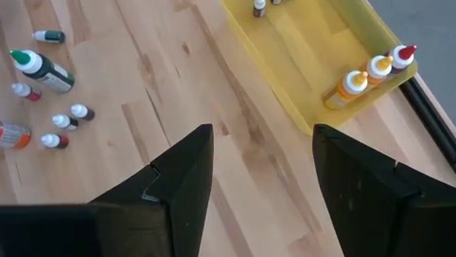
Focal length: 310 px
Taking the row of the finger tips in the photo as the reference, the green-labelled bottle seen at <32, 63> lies above it.
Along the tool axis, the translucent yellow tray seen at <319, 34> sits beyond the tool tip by 415 millimetres.
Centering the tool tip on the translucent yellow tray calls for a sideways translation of 119 millimetres to the right.
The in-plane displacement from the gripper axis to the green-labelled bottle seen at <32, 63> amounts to 277 millimetres to the left and 52 millimetres down.
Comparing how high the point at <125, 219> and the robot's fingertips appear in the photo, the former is lower.
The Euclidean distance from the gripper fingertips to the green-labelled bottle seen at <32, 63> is 397 millimetres.
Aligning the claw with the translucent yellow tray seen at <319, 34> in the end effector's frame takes 119 millimetres to the right and 42 millimetres down.
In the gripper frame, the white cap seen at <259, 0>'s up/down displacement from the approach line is 13 millimetres up.
